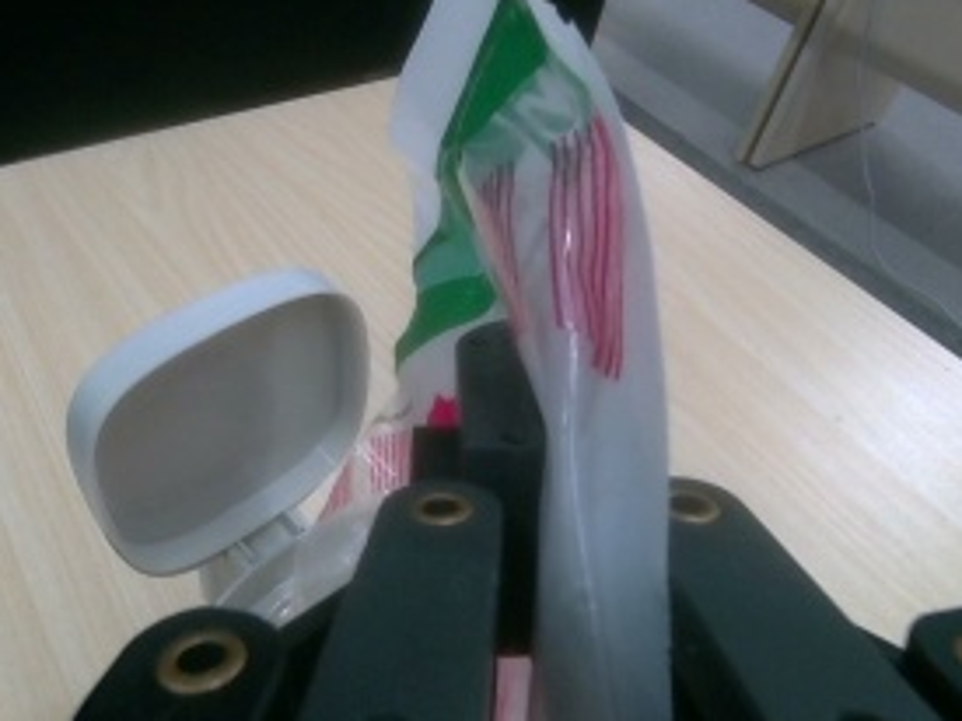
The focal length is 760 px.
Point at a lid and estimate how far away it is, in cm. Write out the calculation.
Pixel: (218, 407)
Opposite edges: (88, 499), (360, 328)
Span in pixels = √((360 - 88)² + (499 - 328)²) = 321 px
Actual span ≈ 7.3 cm
Distance = focal length · actual span / span in pixels = 760 · 7.3 / 321 = 17.3 cm
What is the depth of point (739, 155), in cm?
184.7
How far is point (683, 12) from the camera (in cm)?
250.4
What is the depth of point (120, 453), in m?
0.158
